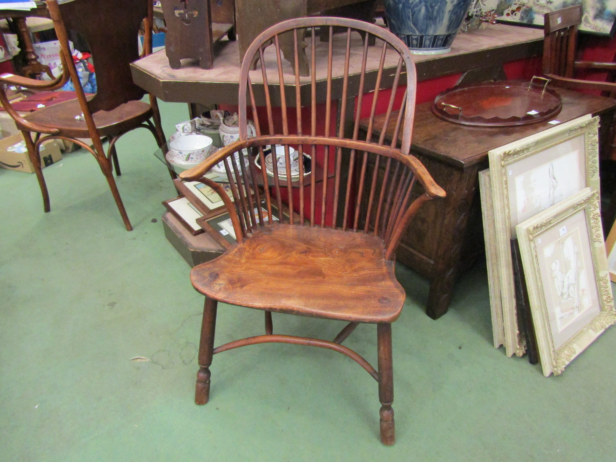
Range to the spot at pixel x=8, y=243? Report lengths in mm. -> I'd say 2133 mm.
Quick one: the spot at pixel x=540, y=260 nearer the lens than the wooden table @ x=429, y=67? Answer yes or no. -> Yes
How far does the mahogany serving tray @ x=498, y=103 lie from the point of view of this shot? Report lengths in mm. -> Roughly 1809 mm.
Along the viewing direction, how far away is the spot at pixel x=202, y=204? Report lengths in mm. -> 2010 mm or so.
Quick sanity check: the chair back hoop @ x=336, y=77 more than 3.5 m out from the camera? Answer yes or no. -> No
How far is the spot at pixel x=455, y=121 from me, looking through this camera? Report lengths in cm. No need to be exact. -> 171 cm.
